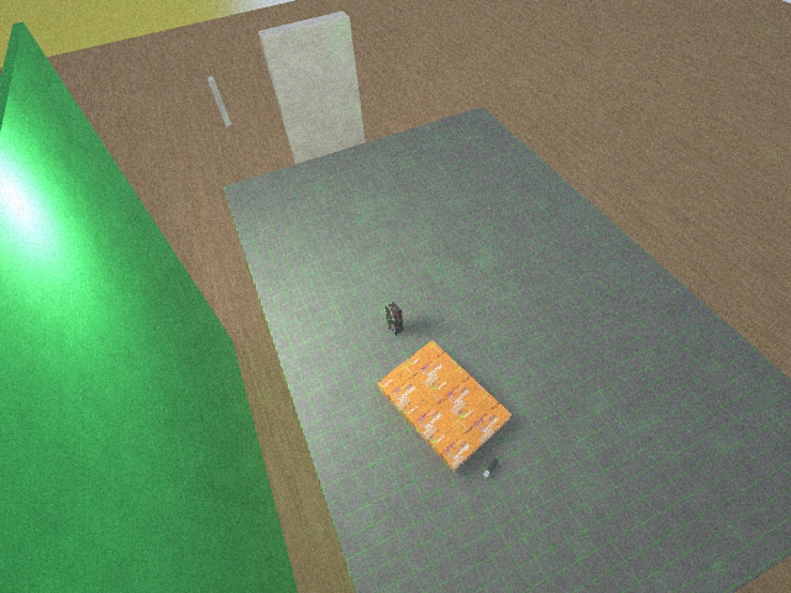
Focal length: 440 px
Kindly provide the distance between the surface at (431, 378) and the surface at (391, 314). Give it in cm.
16.5 cm
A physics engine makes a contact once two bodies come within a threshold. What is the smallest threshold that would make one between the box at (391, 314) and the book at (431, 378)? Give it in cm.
7.5 cm
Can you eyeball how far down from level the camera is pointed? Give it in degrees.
52°
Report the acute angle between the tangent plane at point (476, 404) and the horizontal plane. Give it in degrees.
0°
